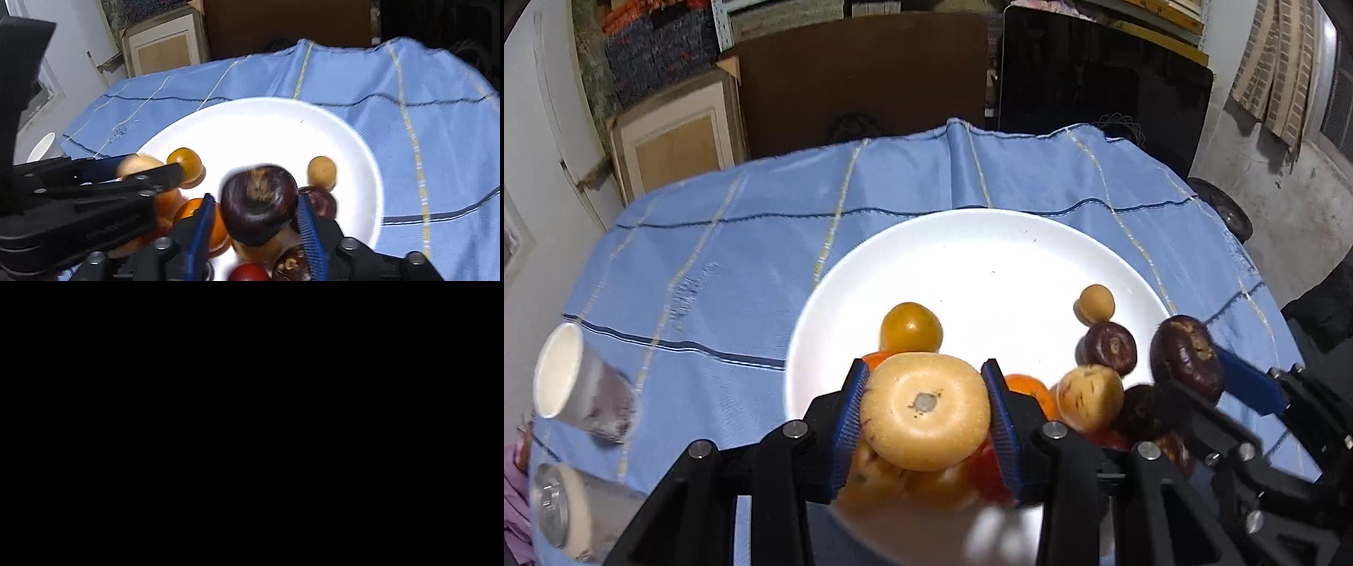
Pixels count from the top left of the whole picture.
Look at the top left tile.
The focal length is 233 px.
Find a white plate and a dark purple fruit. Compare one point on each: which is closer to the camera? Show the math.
White plate: at (264, 128), depth ≈ 26.3 cm
Dark purple fruit: at (258, 204), depth ≈ 11.0 cm
Comparison: 11.0 < 26.3
Answer: dark purple fruit
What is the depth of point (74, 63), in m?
1.022
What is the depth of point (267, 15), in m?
1.014
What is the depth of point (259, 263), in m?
0.139
